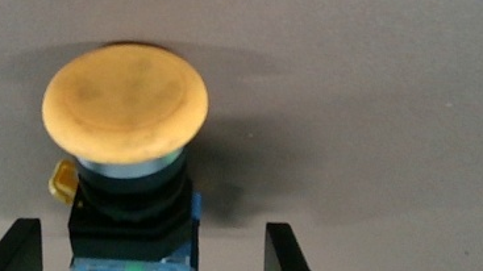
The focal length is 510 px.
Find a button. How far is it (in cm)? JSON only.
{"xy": [127, 144], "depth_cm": 10.8}
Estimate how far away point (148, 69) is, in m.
0.121
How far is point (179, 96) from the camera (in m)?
0.115
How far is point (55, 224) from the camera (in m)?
0.175
